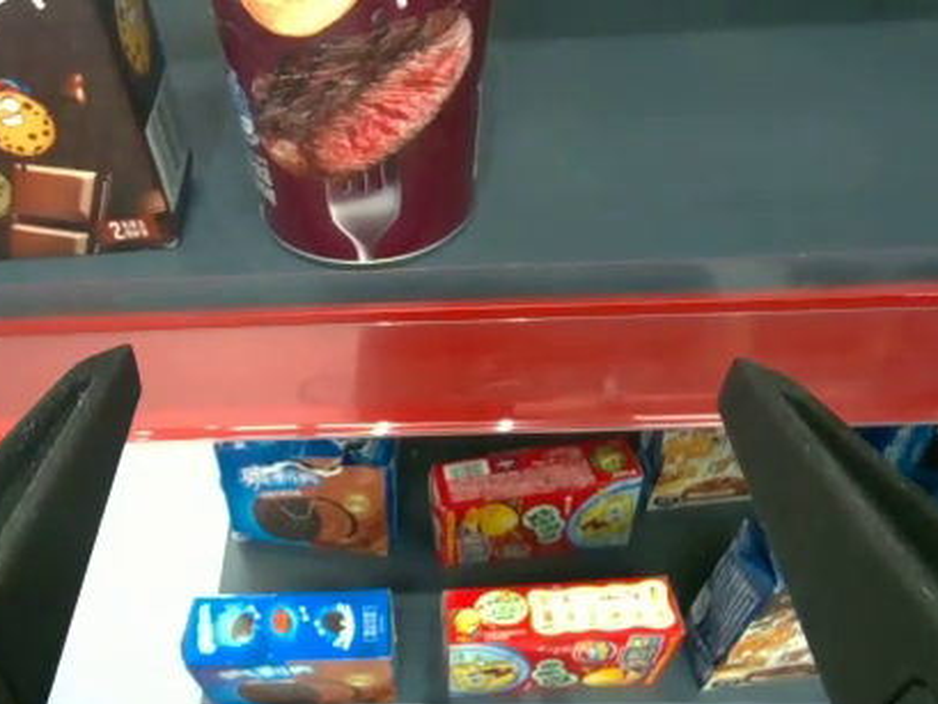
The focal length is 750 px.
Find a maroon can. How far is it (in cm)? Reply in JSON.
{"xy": [356, 69], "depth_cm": 17.1}
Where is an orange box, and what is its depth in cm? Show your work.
Location: (544, 638)
Endpoints: (449, 642), (683, 630)
Size in the image = sqrt((683 - 449)**2 + (642 - 630)**2) = 234 px
Real size ~ 14.8 cm
Depth = focal length * real size / size in the image = 750 * 14.8 / 234 = 47.4 cm
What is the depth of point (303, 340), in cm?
21.0
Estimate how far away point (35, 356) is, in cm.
21.7
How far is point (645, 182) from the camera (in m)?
0.229
